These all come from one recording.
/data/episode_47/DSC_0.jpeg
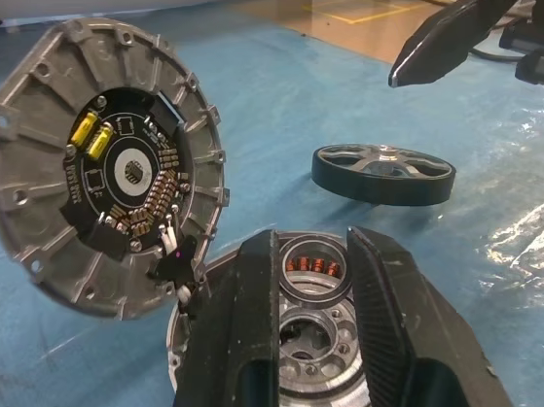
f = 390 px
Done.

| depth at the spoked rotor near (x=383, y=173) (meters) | 0.21 |
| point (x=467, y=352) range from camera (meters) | 0.06 |
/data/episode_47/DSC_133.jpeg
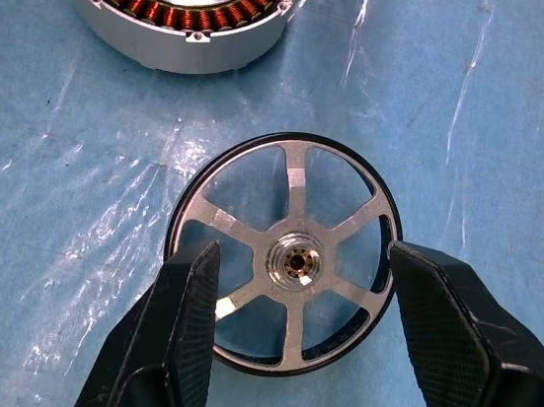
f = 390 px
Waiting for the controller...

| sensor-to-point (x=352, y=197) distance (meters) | 0.17 |
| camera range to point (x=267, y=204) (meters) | 0.16 |
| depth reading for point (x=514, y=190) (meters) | 0.19 |
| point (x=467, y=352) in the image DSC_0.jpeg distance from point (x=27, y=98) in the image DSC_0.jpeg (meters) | 0.11 |
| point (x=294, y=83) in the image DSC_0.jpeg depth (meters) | 0.39 |
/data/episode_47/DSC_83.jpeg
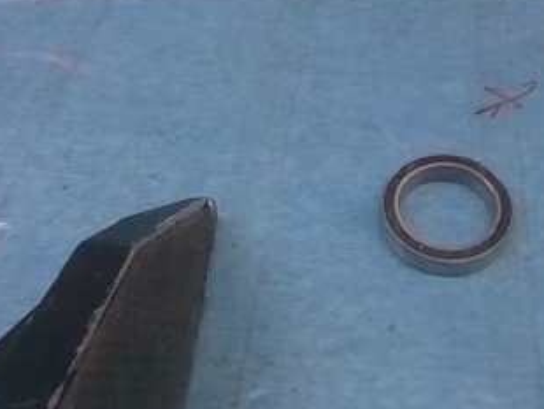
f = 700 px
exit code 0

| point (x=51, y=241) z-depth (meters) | 0.12 |
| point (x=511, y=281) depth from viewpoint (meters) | 0.10 |
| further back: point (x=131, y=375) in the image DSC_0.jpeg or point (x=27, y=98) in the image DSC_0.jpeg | point (x=131, y=375) in the image DSC_0.jpeg |
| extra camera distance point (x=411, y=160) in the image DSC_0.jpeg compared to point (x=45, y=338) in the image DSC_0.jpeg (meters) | 0.07 |
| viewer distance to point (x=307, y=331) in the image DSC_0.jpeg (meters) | 0.14 |
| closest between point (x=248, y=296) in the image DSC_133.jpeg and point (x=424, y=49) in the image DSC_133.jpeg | point (x=248, y=296) in the image DSC_133.jpeg |
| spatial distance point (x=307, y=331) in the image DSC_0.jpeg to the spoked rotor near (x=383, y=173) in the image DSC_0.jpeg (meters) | 0.10 |
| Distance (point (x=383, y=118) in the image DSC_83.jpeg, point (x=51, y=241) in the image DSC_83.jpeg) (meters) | 0.06 |
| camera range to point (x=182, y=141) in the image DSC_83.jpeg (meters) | 0.12 |
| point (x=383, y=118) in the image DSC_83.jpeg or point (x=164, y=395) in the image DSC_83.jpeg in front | point (x=164, y=395) in the image DSC_83.jpeg |
